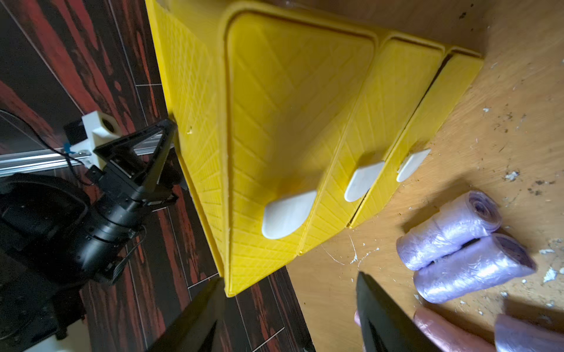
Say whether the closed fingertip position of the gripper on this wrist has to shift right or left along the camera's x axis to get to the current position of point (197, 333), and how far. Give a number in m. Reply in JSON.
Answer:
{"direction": "left", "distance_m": 0.033}

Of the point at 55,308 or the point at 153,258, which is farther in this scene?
the point at 153,258

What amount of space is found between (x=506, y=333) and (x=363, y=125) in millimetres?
222

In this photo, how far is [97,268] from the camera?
25.2 centimetres

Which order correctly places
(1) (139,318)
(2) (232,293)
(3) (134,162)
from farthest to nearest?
(1) (139,318) → (3) (134,162) → (2) (232,293)

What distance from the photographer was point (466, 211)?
0.174m

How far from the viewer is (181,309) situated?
0.534m

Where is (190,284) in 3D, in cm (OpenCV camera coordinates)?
(-26.8, 29.0, 55.7)

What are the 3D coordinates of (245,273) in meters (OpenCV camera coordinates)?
(-0.032, 0.073, 0.157)

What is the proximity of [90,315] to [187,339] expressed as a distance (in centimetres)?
63.5

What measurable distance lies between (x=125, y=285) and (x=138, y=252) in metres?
0.075

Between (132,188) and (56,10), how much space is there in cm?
28.7

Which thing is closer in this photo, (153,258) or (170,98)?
(170,98)

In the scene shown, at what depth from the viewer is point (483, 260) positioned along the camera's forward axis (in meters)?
0.173

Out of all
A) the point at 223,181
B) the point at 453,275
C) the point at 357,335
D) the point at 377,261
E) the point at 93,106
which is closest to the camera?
the point at 223,181

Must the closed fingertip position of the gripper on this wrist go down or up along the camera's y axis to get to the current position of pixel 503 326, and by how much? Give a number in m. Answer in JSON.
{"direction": "down", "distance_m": 0.077}

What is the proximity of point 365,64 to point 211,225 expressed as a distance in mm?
167

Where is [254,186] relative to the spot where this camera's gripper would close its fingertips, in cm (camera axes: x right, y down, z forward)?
(-1.7, -4.5, 0.5)

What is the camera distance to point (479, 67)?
0.163m

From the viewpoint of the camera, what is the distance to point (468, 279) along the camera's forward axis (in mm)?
184

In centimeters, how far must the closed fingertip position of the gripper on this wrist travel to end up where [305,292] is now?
50.6

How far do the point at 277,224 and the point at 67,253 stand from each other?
28.3cm

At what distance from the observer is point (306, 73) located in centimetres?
7.6

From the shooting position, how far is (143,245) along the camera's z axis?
0.537m

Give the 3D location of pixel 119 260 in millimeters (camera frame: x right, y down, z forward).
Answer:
(-228, 110, 269)

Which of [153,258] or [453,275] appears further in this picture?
[153,258]

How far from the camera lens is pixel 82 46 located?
0.327 meters
